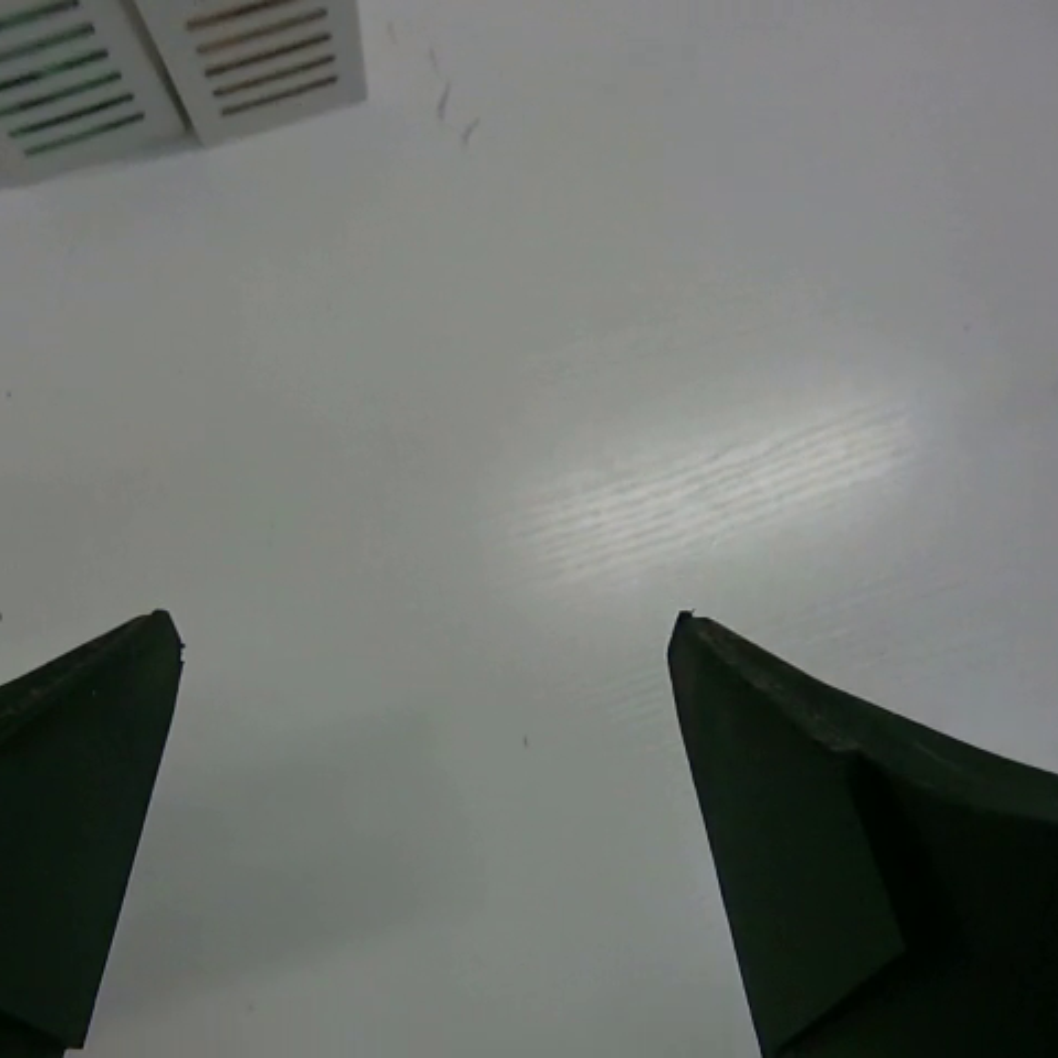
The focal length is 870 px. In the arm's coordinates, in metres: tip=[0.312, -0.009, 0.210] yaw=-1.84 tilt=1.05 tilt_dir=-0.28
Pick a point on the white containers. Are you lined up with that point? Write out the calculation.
White containers: at (111, 67)
Going straight down, the gripper lands at: (433, 664)
Offset right in the image: about -0.117 m
Offset up in the image: about 0.215 m
Image right, in the arm's axes = (cos(yaw), sin(yaw)) = (cos(-1.84), sin(-1.84)) = (-0.266, -0.964)
Image up, in the arm's axes = (-sin(yaw), cos(yaw)) = (0.964, -0.266)
Move = offset right * image right + offset up * image up = -0.117 * (-0.266, -0.964) + 0.215 * (0.964, -0.266) = (0.238, 0.056) m
New position = tip + move = (0.312, -0.009) + (0.238, 0.056) = (0.550, 0.047) m
Length of the move = sqrt(0.238^2 + 0.056^2) = 0.244 m
Lined up (within 0.02 m)? 0.244 >= 0.02, so no
